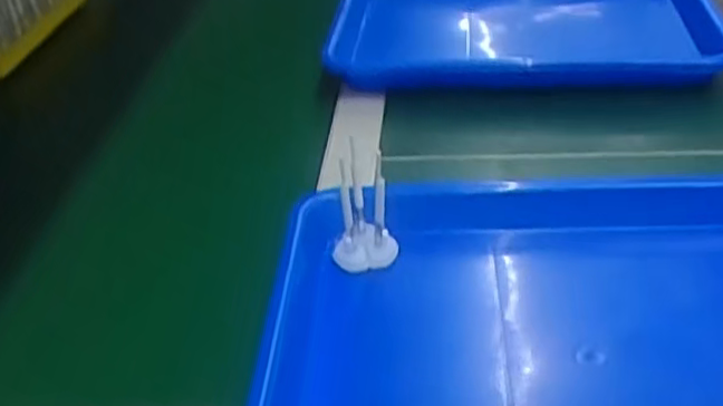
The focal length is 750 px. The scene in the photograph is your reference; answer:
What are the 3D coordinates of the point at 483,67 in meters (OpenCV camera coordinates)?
(0.097, -0.108, 0.596)

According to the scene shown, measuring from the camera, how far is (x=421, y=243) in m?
0.469

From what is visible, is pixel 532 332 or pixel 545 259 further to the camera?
pixel 545 259

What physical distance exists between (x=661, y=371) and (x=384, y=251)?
0.537 feet

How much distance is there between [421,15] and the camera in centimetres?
76.9

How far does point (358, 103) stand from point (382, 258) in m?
0.194

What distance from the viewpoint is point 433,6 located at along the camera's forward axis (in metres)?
0.770

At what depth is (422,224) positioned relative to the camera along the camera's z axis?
1.547ft

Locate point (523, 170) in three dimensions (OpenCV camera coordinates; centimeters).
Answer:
(11.6, -2.3, 53.5)

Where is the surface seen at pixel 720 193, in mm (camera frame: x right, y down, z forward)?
(219, -6, 458)

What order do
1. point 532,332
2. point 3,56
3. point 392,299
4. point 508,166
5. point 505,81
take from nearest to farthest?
1. point 532,332
2. point 392,299
3. point 508,166
4. point 505,81
5. point 3,56

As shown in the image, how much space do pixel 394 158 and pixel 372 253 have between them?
12.9cm

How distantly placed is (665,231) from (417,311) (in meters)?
0.160

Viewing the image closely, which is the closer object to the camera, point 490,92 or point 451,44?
point 490,92

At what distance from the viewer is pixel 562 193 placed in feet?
1.512

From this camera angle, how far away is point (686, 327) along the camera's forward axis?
1.323 ft

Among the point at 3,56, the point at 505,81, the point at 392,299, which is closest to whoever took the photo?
the point at 392,299

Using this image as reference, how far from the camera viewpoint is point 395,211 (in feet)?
1.536

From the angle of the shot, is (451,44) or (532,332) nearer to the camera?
(532,332)

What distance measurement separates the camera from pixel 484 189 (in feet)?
1.540

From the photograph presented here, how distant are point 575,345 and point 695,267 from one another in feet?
0.346

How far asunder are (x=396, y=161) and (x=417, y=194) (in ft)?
0.284

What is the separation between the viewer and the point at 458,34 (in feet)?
2.518
